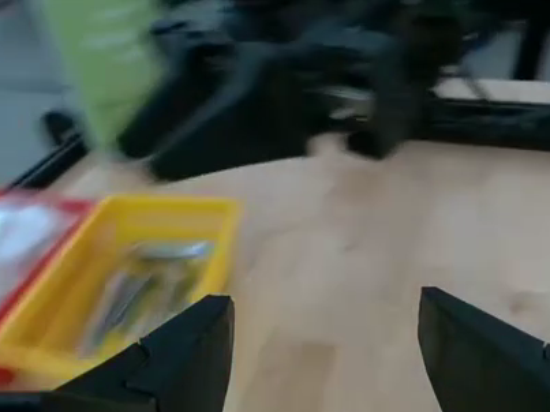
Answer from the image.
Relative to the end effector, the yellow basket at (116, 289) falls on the left.
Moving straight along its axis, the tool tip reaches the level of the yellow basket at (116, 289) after 21 cm.
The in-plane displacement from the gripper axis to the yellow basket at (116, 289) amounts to 14 cm to the left and 11 cm down.
